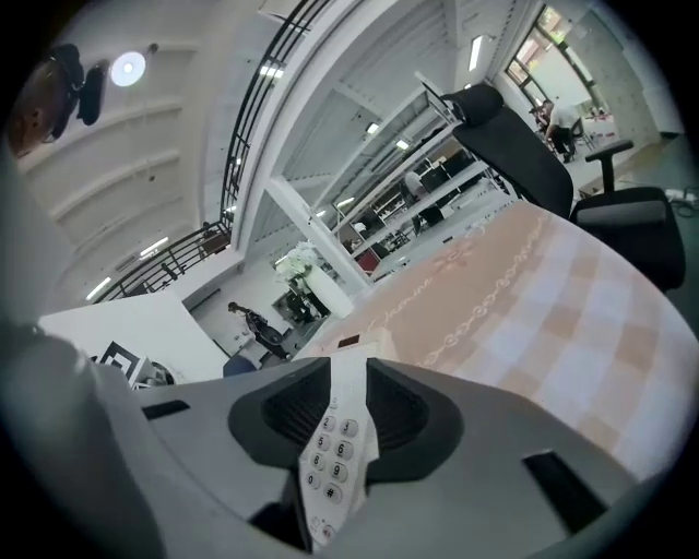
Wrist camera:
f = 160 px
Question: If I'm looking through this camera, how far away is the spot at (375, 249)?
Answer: about 2.79 m

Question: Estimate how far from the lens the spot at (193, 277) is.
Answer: about 2.90 m

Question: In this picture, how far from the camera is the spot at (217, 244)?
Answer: about 3.60 m

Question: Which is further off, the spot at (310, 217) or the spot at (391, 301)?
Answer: the spot at (310, 217)

